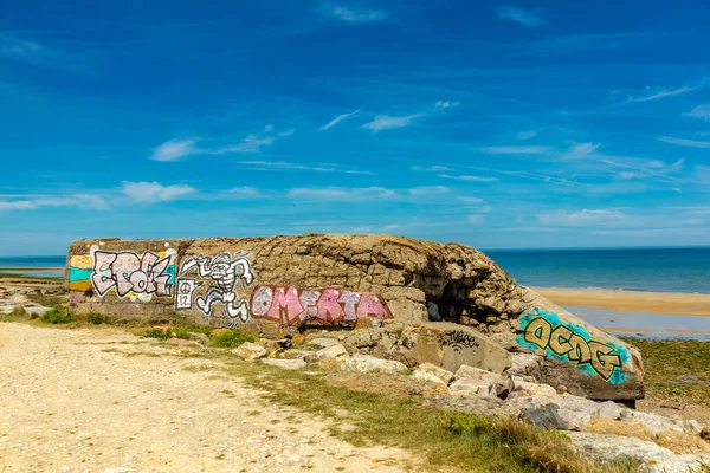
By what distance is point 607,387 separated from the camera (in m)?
12.8

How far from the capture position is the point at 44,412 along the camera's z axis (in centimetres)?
732

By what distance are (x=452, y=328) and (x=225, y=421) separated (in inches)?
245

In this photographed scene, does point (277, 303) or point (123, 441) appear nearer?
point (123, 441)

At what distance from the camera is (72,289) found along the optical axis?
16672 mm

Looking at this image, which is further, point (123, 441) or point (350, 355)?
point (350, 355)

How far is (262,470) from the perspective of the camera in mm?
5383

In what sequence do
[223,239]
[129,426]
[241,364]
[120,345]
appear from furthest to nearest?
1. [223,239]
2. [120,345]
3. [241,364]
4. [129,426]

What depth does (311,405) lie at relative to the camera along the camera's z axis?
25.1 ft

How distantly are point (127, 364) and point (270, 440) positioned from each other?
552 centimetres

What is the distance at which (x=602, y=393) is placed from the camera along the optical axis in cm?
1279

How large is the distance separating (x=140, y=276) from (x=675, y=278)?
60.5 metres

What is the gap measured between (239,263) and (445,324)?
610 centimetres

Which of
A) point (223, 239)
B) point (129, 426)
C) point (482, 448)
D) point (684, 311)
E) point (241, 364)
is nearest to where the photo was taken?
point (482, 448)

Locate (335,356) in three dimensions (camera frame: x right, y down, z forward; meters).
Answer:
(-0.41, 2.54, 11.14)

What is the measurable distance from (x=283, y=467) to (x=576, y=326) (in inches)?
398

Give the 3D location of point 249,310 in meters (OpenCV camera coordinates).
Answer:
(-2.88, 2.01, 14.32)

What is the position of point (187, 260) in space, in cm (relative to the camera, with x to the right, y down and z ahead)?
(-499, 72, 1570)

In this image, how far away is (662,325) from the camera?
27406mm

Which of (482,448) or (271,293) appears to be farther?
(271,293)

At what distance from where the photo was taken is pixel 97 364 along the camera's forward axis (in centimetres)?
1041

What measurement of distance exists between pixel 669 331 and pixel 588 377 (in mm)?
15612

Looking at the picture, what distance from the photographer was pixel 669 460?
17.6 feet
